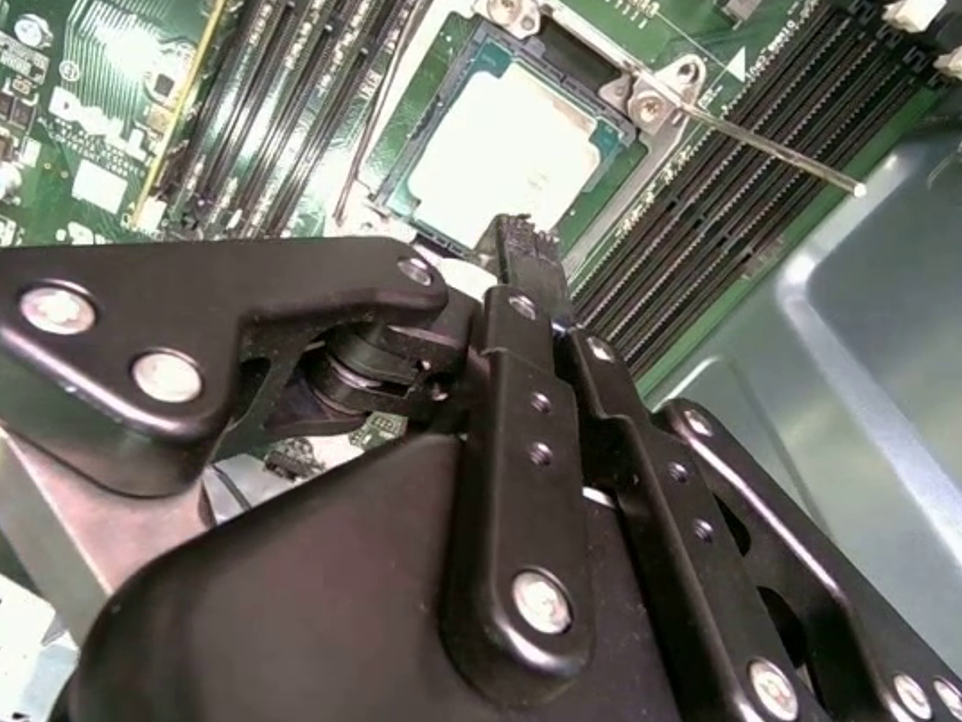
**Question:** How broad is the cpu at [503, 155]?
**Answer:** 1.7 inches.

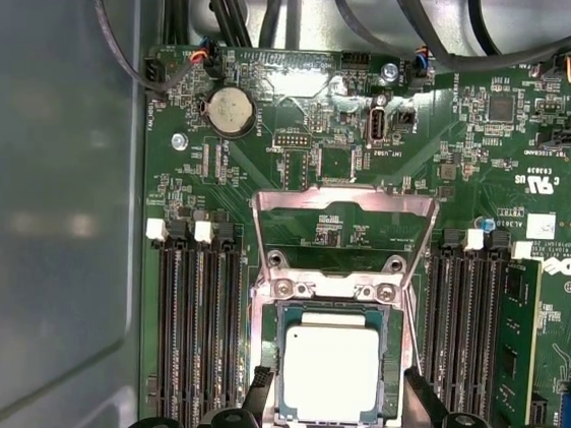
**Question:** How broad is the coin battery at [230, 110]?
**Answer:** 1.0 inches.

